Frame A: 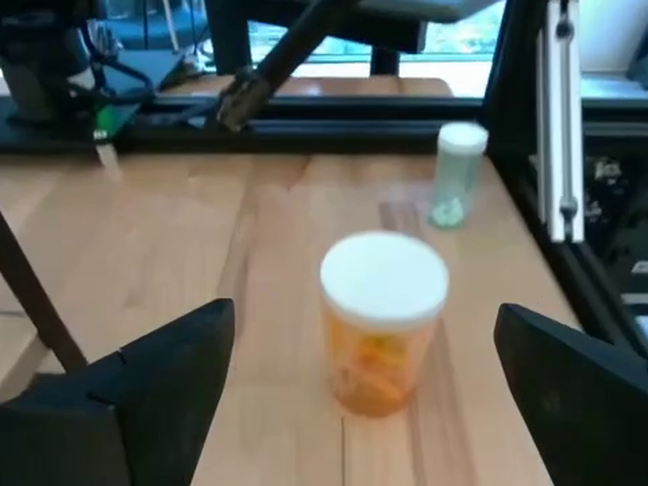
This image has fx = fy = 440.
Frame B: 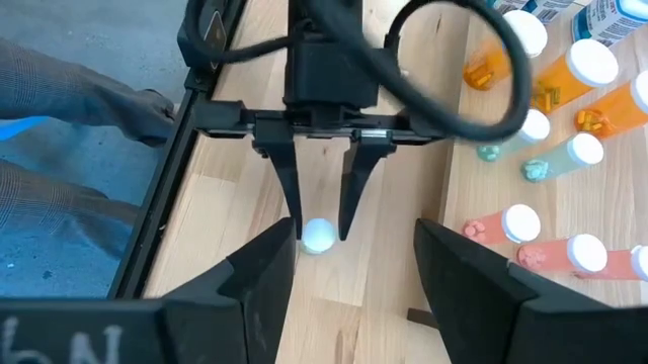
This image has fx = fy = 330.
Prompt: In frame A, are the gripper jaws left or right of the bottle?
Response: left

